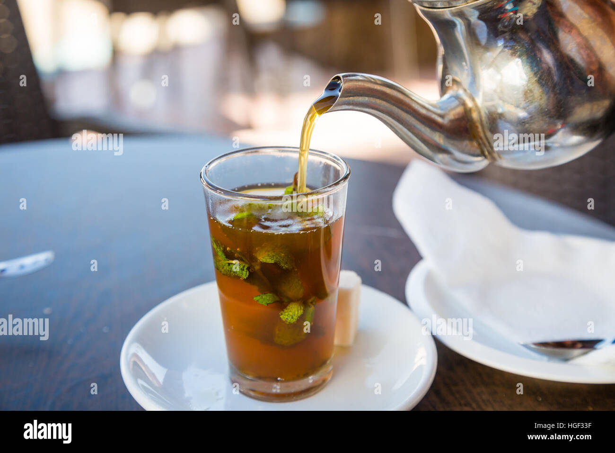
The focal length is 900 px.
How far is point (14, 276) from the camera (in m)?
0.494
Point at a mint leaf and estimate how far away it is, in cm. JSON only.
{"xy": [228, 263], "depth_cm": 39.4}
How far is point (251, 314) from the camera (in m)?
0.395
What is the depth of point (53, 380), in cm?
40.8
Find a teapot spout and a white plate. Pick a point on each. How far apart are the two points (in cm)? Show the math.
Teapot spout: at (420, 119), depth ≈ 42.0 cm
White plate: at (206, 365), depth ≈ 42.2 cm
Difference across the image ≈ 15.2 cm
Depth difference = 42.2 − 42.0 = 0.2 cm
Total distance = √(difference across the image² + depth difference²) = √(15.2² + 0.2²) = 15.2 cm
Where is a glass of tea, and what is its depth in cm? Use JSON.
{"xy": [276, 266], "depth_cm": 38.3}
